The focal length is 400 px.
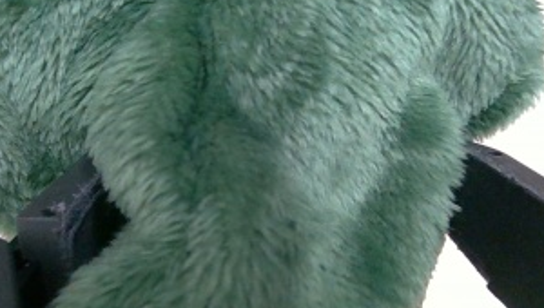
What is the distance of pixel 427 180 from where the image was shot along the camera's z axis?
74mm

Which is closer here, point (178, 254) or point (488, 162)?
point (178, 254)

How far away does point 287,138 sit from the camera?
0.223 ft

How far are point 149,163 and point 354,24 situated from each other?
0.04 metres

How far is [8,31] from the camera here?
0.236 ft

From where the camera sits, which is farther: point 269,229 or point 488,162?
point 488,162

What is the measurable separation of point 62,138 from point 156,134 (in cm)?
2.5

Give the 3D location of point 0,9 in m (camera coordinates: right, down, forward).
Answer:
(-0.051, -0.027, 0.071)

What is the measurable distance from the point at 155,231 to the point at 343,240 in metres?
0.03

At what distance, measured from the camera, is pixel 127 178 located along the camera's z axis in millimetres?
68

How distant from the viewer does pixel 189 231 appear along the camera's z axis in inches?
2.49

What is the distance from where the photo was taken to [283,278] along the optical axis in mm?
63

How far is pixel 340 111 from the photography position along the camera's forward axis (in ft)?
0.23

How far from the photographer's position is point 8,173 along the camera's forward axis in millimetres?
80

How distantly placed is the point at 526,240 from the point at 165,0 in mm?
82

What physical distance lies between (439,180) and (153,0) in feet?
0.21

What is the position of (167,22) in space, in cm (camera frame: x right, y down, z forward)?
(-1.9, -2.4, 7.1)

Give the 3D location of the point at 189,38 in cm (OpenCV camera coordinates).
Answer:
(-1.5, -2.1, 7.0)

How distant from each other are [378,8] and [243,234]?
0.150ft

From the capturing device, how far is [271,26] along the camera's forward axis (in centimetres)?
6.7
